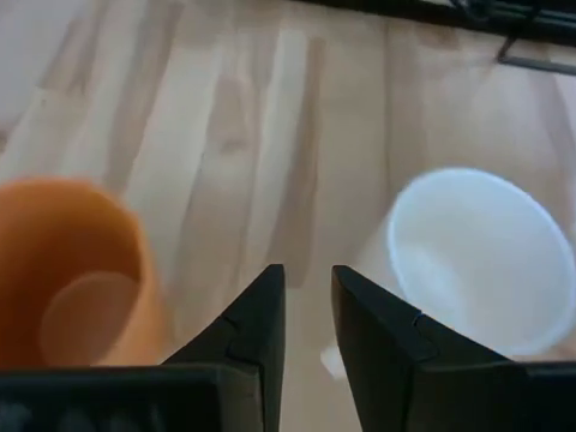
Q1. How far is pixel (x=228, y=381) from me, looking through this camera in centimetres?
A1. around 3.5 cm

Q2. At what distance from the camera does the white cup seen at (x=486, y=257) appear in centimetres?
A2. around 21.7 cm

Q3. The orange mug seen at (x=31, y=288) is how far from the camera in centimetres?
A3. around 19.3 cm

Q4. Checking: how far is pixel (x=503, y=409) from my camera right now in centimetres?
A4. around 4.2 cm

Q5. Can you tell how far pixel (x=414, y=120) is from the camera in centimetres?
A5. around 32.3 cm

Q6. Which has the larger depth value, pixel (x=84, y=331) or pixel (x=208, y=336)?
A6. pixel (x=84, y=331)

